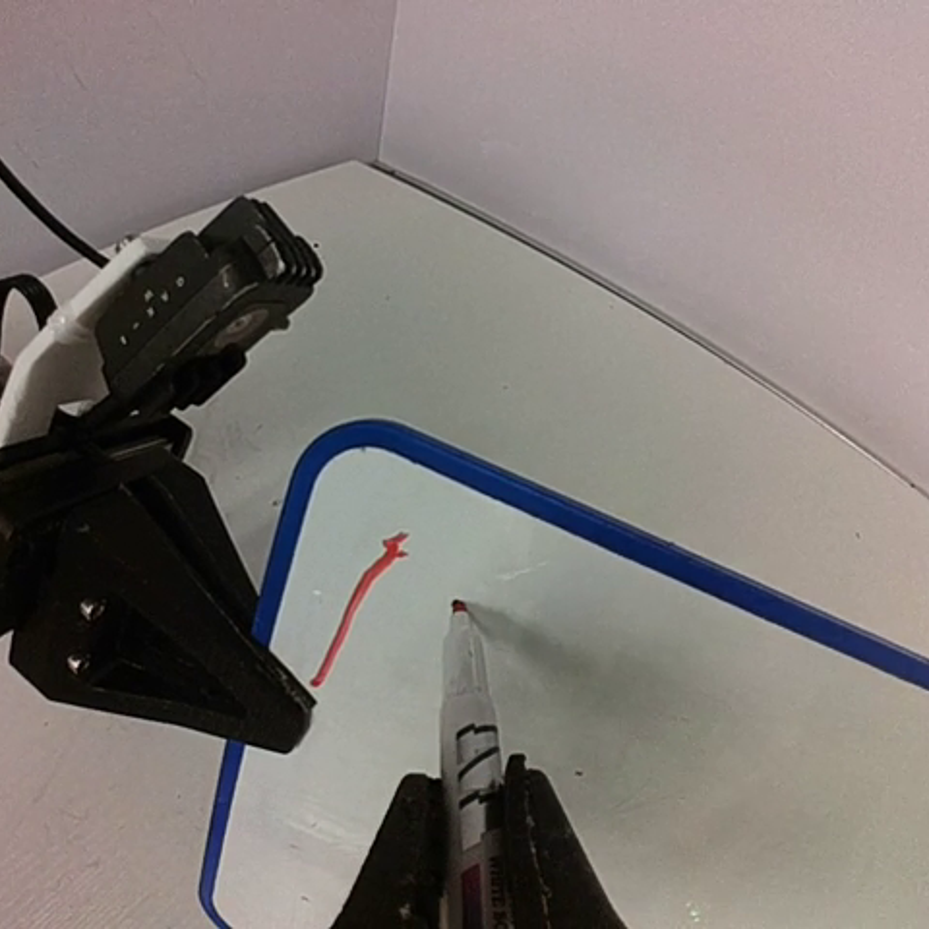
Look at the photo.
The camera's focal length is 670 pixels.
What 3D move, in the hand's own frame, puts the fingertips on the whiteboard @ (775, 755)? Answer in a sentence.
Move the gripper 0.066 m right, 0.028 m down and 0.026 m forward.
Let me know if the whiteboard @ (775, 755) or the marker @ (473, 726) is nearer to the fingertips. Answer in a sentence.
Comparing the whiteboard @ (775, 755) with the marker @ (473, 726), the fingertips are nearer to the marker.
